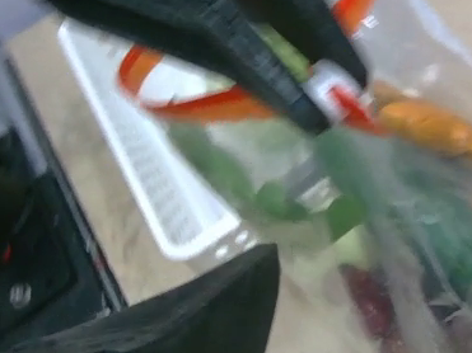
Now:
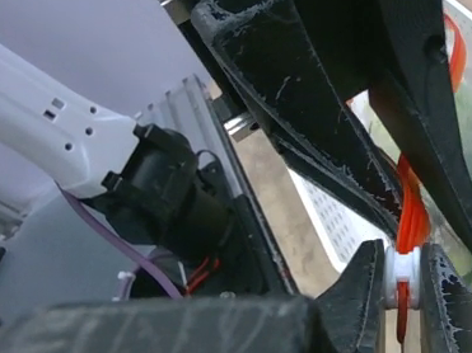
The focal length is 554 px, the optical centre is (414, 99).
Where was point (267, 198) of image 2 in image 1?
[82, 174]
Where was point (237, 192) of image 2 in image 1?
[40, 168]
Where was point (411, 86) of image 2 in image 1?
moved
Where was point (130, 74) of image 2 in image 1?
out of view
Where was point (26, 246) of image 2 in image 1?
out of view
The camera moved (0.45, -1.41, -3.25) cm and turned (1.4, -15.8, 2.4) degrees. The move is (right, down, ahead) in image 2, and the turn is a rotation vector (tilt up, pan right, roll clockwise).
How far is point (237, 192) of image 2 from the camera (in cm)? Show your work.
Match in image 1: (40, 168)
Lens distortion: too large to triangulate
Depth: about 59.7 cm
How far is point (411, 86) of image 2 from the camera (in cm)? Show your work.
Match in image 1: it moved, so can't triangulate
Depth: about 16.0 cm
